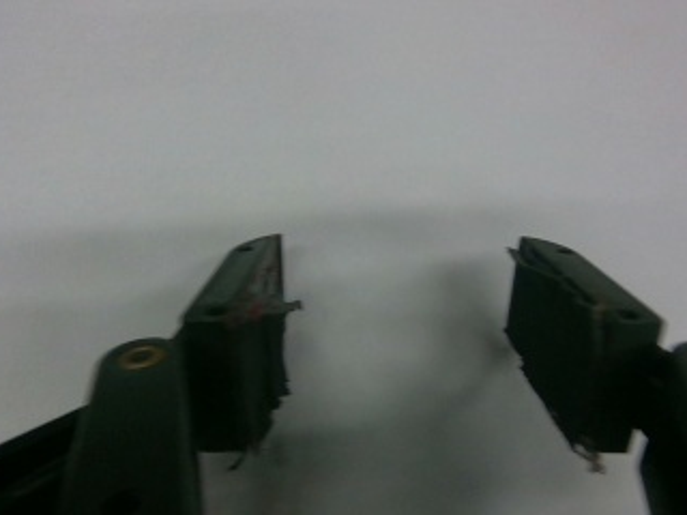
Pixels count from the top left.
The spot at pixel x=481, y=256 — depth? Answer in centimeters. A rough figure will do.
12

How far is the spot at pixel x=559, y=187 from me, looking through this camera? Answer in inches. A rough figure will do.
5

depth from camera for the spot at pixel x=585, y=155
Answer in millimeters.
142

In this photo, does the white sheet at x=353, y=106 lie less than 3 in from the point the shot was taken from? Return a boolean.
false

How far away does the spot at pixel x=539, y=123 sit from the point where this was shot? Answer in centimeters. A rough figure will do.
15

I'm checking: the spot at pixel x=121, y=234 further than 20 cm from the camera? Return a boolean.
false

